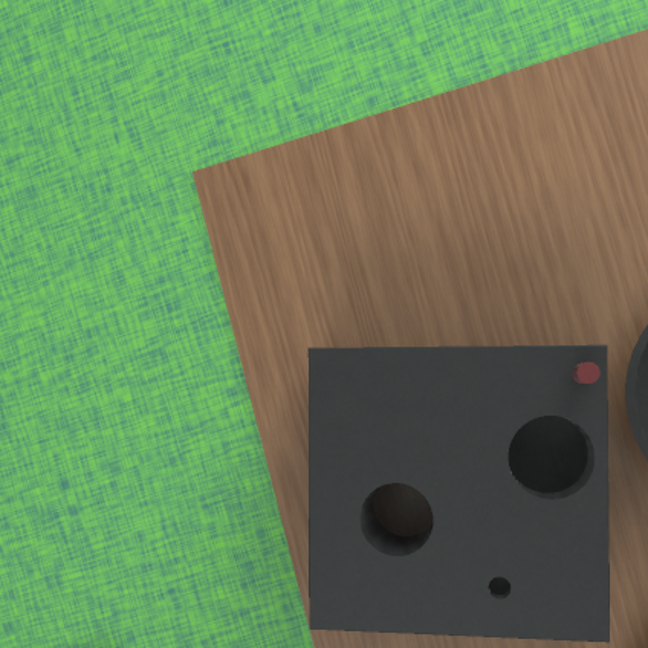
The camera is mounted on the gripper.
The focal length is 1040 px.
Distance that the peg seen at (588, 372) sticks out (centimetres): 2.0 cm
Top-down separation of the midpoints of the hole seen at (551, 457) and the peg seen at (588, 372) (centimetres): 3.5 cm
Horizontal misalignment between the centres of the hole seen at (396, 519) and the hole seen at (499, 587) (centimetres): 4.8 cm
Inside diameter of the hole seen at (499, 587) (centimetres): 0.9 cm
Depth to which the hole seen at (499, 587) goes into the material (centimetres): 0.7 cm
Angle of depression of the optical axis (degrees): 81°
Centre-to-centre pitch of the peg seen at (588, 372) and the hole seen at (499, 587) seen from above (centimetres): 9.0 cm
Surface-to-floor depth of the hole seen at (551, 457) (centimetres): 2.5 cm
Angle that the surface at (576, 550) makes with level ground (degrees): 0°
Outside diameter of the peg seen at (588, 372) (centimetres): 0.8 cm
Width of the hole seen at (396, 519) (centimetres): 2.9 cm
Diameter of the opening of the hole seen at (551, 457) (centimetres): 3.3 cm
